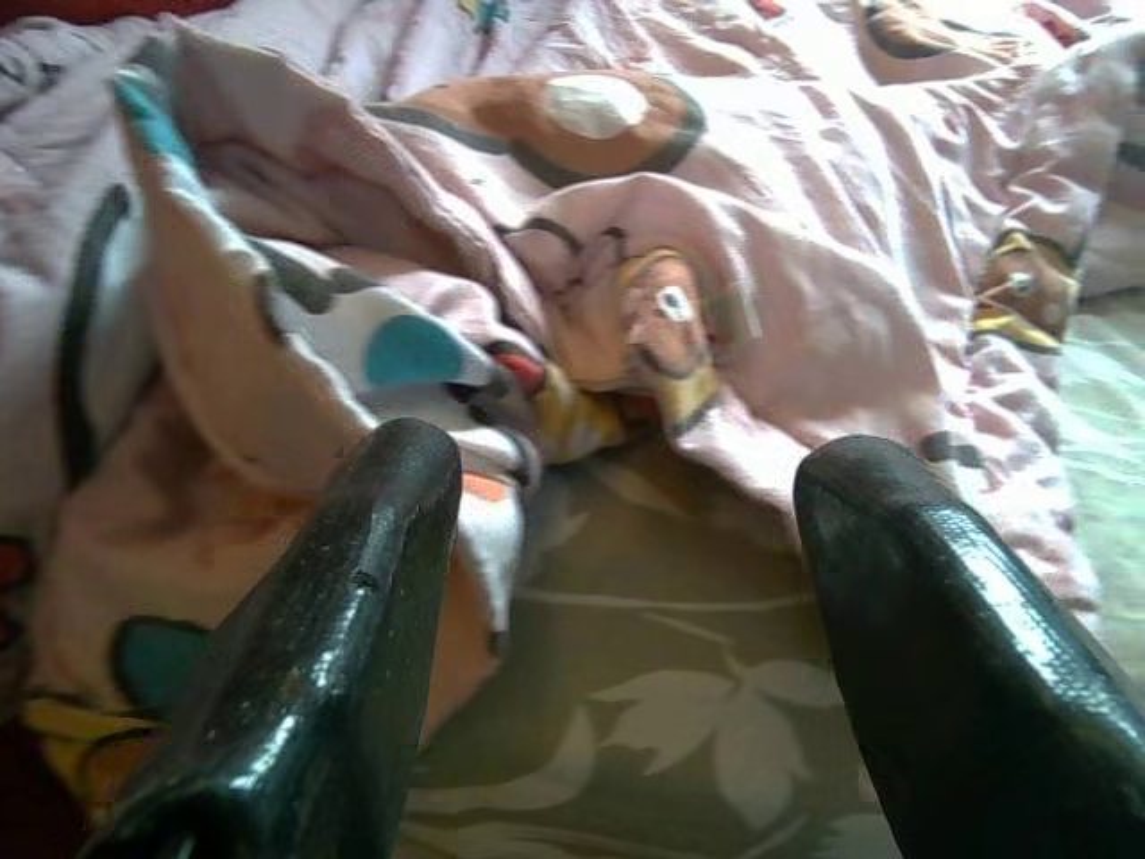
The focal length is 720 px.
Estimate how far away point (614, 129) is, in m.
0.293
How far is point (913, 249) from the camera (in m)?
0.327
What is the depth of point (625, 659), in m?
0.246
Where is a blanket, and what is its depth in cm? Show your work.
Location: (559, 231)
Edges: (58, 406), (1055, 396)
Size in the image = √((1055 − 58)² + (406 − 396)²) = 997 px
Actual size ≈ 38.5 cm
Distance = focal length × actual size ÷ size in the image = 720 × 38.5 ÷ 997 = 27.8 cm
